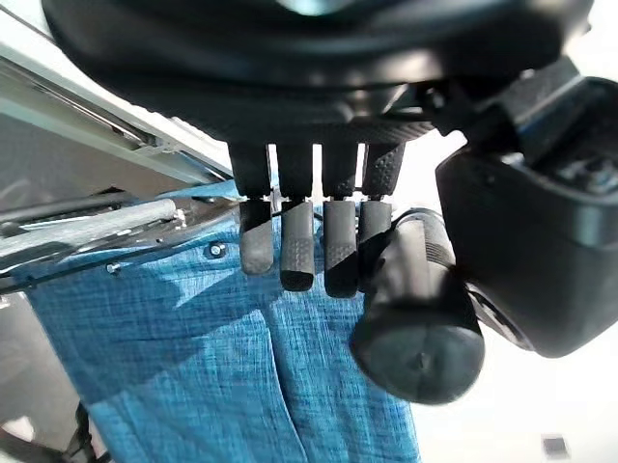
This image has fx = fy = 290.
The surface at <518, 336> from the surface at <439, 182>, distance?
Roughly 4.5 cm in a straight line.
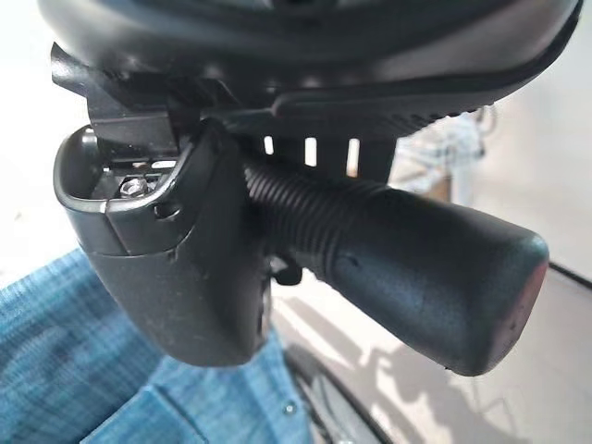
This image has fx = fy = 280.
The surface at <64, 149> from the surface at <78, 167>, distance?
Roughly 0.5 cm in a straight line.
